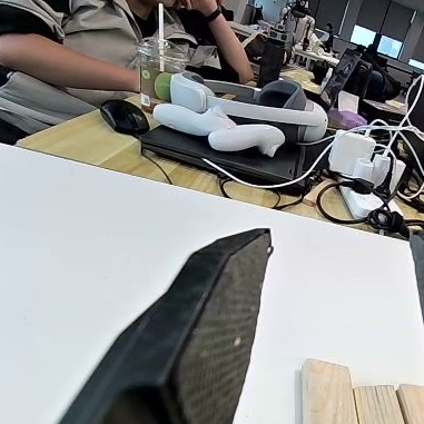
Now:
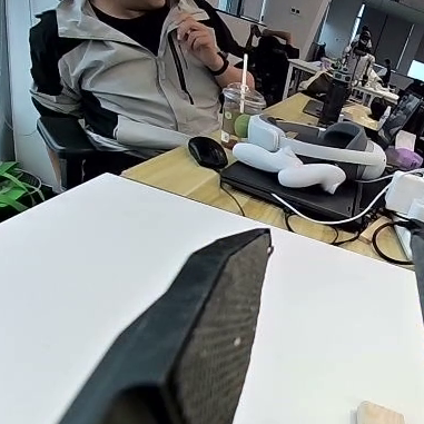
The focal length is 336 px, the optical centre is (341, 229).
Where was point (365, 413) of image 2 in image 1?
[309, 370]
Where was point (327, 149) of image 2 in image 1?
[262, 108]
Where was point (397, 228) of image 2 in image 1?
[342, 189]
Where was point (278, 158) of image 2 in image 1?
[207, 120]
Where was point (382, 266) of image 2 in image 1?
[328, 227]
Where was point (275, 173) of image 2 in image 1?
[205, 136]
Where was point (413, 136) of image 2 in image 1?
[356, 98]
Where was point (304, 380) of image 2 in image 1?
hidden
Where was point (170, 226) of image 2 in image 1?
[79, 197]
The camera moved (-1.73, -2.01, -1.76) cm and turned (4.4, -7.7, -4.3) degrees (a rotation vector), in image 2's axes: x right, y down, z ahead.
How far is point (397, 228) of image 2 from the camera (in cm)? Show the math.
In image 1: (342, 189)
Lens distortion: small
With the camera's turn undone = (342, 189) rotated by (-4.4, 7.7, 4.3) degrees = (389, 217)
Parallax in y = 217 - 228 = -11 px
Pixels from centre = 217 - 229 = -12 px
Depth = (focal length * move down - pixels from centre * move ahead) / parallax = (336 * (-2.01) - (-12) * (-1.76)) / (-11) = (-675.36 - 21.12) / (-11) = -696.48 / (-11) = 63.3 cm
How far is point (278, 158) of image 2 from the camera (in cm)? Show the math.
In image 1: (207, 120)
Lens distortion: small
With the camera's turn undone = (207, 120) rotated by (-4.4, 7.7, 4.3) degrees = (266, 144)
Parallax in y = 144 - 158 = -14 px
Pixels from centre = 144 - 229 = -85 px
Depth = (focal length * move down - pixels from centre * move ahead) / parallax = (336 * (-2.01) - (-85) * (-1.76)) / (-14) = (-675.36 - 149.6) / (-14) = -824.96 / (-14) = 58.9 cm
